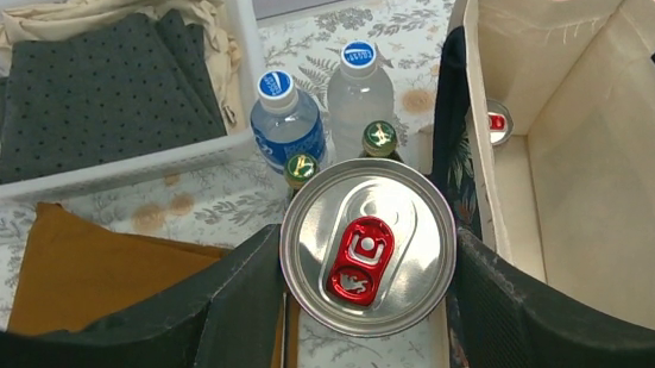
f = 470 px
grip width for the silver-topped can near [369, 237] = 2.0 inches
